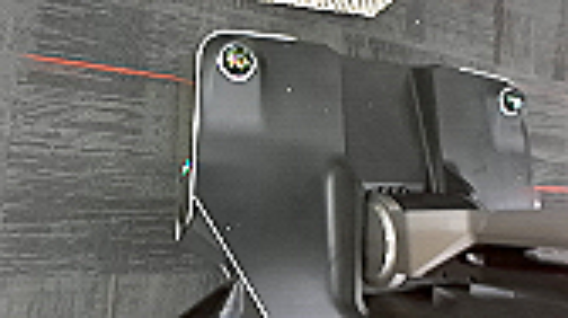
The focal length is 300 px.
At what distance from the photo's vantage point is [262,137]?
44.0cm

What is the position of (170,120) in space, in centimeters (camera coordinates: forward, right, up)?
(67.4, -24.3, 10.6)

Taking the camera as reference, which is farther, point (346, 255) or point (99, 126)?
point (99, 126)

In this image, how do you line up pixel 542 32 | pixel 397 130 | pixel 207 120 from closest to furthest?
pixel 207 120 → pixel 397 130 → pixel 542 32

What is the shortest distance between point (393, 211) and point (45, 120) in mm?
669

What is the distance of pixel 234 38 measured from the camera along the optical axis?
0.45 m

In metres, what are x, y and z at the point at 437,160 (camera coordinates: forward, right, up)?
(0.538, 0.280, 0.012)

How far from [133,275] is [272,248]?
15.83 inches

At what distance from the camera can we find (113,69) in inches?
25.05

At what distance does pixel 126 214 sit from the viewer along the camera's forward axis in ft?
2.13

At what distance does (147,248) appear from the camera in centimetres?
66.2

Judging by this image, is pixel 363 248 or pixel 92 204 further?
pixel 92 204

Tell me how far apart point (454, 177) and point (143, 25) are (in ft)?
2.28

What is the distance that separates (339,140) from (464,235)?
0.21m

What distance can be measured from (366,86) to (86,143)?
0.57m

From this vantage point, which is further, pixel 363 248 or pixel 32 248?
pixel 32 248

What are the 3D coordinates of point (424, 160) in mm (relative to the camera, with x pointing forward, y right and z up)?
(555, 264, 13)

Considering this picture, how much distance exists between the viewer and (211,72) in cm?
42.6

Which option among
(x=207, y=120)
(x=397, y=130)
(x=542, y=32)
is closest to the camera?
(x=207, y=120)

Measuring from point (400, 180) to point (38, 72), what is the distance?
0.72m

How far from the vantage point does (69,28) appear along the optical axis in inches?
24.06

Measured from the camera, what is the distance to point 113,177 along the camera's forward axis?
0.64 metres

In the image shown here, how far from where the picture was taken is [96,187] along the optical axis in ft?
2.07
